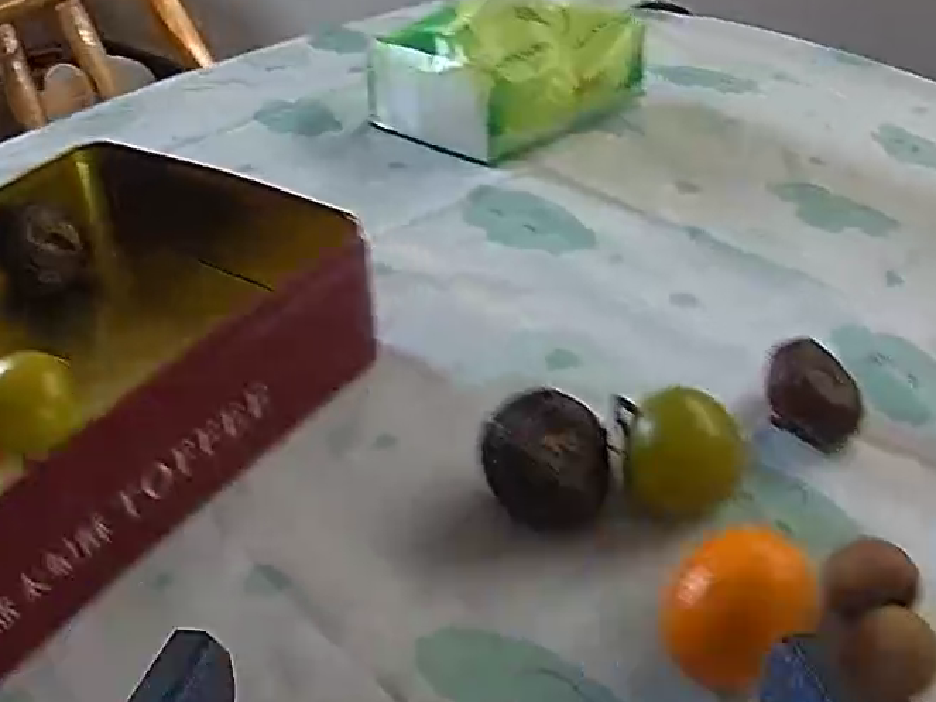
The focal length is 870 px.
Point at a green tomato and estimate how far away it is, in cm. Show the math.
Pixel: (684, 441)
Edge pixels: (680, 387), (688, 516)
Size in pixels = √((688 - 680)² + (516 - 387)²) = 129 px
True size ≈ 3.6 cm
Depth = focal length × true size / size in pixels = 870 × 3.6 / 129 = 24.3 cm
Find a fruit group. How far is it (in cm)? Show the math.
Pixel: (747, 588)
Edge pixels: (677, 662), (796, 546)
Size in pixels = √((796 - 677)² + (662 - 546)²) = 166 px
True size ≈ 3.9 cm
Depth = focal length × true size / size in pixels = 870 × 3.9 / 166 = 20.4 cm
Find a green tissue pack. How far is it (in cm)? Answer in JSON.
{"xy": [511, 65], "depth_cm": 40.4}
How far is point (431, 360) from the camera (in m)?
0.302
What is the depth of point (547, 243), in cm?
36.3
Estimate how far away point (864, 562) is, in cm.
20.7
